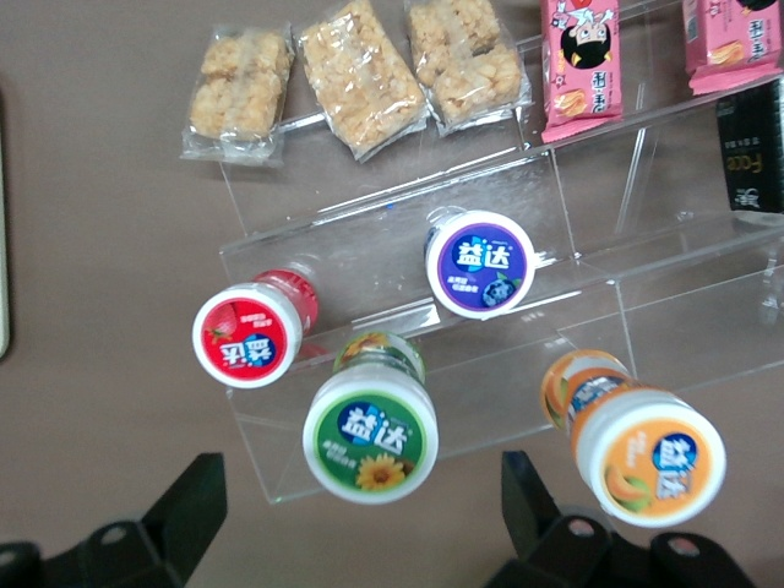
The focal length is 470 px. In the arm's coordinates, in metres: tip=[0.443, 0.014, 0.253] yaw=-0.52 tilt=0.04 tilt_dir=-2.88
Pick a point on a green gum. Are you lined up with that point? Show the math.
Green gum: at (369, 435)
Going straight down, the gripper lands at: (375, 417)
Error right in the image: about -0.003 m
Error up in the image: about -0.007 m
Image right, in the arm's axes = (cos(yaw), sin(yaw)) = (cos(-0.52), sin(-0.52)) = (0.868, -0.497)
Image up, in the arm's axes = (-sin(yaw), cos(yaw)) = (0.497, 0.868)
Move = error right * image right + error up * image up = -0.003 * (0.868, -0.497) + (-0.007) * (0.497, 0.868) = (-0.006, -0.005) m
Goal = tip + move = (0.443, 0.014) + (-0.006, -0.005) = (0.437, 0.009) m
Distance to move = sqrt((-0.006)^2 + (-0.005)^2) = 0.008 m
Lined up (within 0.02 m)? 0.008 < 0.02, so yes
